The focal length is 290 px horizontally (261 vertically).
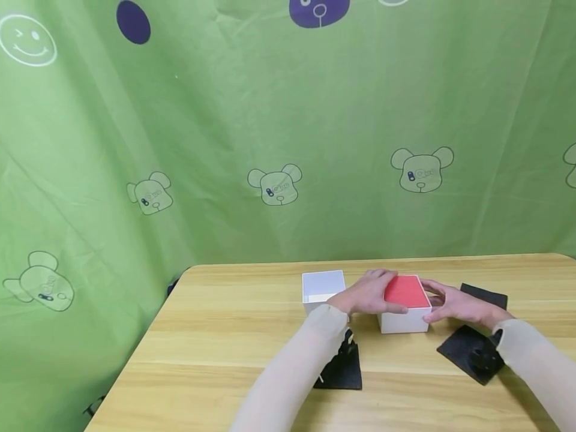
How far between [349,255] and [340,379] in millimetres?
351

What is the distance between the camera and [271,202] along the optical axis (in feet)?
2.296

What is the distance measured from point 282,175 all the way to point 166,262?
1.404ft

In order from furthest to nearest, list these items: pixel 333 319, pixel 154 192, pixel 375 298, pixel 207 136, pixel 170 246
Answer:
pixel 170 246
pixel 154 192
pixel 207 136
pixel 375 298
pixel 333 319

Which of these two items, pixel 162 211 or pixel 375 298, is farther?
pixel 162 211

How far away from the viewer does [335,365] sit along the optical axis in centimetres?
52.7

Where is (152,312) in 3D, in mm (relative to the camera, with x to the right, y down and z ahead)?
(-342, 272, 738)

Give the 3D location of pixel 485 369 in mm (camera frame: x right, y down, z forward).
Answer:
(319, 274, 466)

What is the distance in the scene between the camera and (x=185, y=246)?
83.4 cm

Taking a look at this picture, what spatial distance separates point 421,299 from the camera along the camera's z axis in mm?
544

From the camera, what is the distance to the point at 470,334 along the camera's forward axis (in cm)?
55.3

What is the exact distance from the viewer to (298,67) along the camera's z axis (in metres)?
0.525

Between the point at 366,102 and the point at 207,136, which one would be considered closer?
the point at 366,102

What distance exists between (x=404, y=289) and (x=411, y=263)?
0.670 feet

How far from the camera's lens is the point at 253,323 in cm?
67.5

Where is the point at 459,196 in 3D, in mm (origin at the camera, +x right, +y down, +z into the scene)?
(384, -48, 645)

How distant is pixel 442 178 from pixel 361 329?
0.396 m

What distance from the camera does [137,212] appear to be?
0.681 meters

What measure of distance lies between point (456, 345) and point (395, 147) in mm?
440

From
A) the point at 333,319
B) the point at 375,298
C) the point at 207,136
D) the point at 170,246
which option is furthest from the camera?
the point at 170,246

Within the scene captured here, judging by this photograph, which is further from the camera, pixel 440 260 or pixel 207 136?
pixel 440 260

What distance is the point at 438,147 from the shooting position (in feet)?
1.901

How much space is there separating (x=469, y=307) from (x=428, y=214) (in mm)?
253
